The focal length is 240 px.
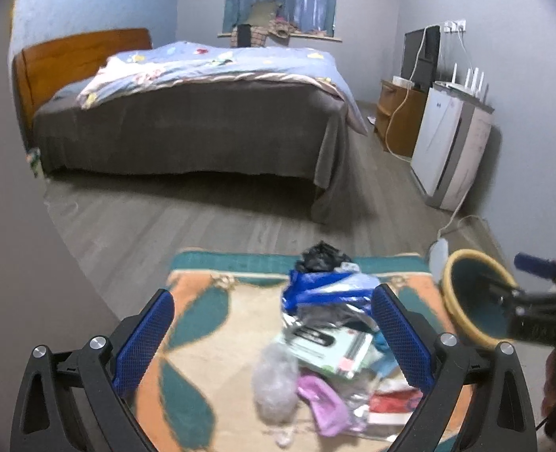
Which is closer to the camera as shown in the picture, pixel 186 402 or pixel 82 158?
pixel 186 402

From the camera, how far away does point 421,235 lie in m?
0.894

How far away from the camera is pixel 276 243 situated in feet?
2.706

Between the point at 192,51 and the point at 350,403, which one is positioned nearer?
the point at 350,403

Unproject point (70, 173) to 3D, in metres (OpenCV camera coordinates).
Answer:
(-1.368, -0.343, 1.154)

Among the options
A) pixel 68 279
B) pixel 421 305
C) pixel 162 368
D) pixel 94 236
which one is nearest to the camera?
pixel 68 279

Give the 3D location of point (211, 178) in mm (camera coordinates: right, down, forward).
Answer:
(-316, -224, 1116)

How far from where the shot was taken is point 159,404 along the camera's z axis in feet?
0.773

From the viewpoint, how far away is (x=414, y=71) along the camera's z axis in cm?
117.1

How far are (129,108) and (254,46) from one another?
2456mm

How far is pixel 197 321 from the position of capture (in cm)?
34.9

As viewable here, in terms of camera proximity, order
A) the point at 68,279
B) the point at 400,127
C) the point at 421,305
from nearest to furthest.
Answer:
1. the point at 68,279
2. the point at 421,305
3. the point at 400,127

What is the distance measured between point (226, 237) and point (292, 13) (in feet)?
11.129

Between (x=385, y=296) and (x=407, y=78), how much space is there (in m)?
1.977

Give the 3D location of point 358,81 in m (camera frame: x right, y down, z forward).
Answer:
(1.060, -1.881, 2.683)

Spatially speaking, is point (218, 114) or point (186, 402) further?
point (218, 114)

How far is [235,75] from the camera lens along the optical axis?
0.740 meters

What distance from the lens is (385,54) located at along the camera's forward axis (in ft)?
7.660

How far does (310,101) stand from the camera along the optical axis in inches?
28.53

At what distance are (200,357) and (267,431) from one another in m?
0.144

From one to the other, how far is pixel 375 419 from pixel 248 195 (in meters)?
0.926

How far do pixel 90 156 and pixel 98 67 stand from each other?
1.329 meters

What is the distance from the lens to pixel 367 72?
8.414 feet
